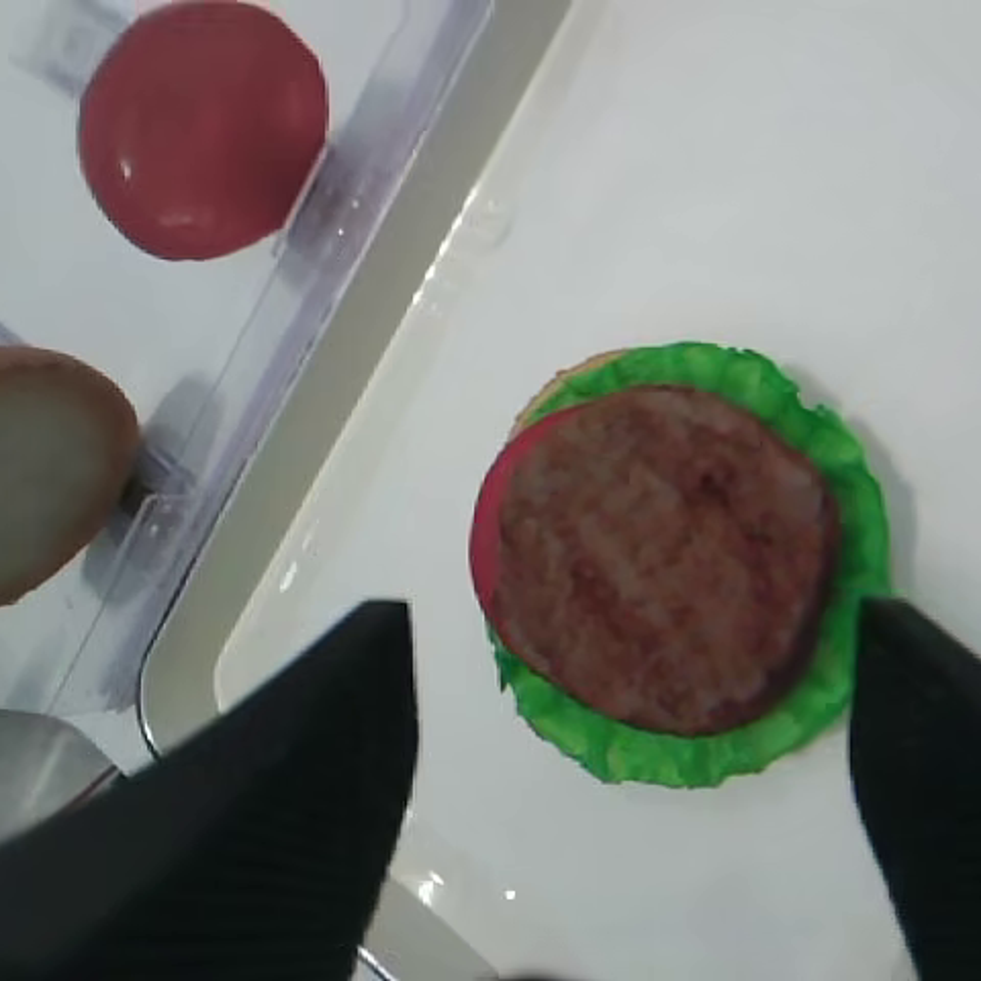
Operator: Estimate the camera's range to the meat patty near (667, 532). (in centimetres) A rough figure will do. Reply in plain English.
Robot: In camera coordinates, the meat patty near (667, 532) has a depth of 25cm.
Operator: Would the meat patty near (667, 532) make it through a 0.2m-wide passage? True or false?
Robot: True.
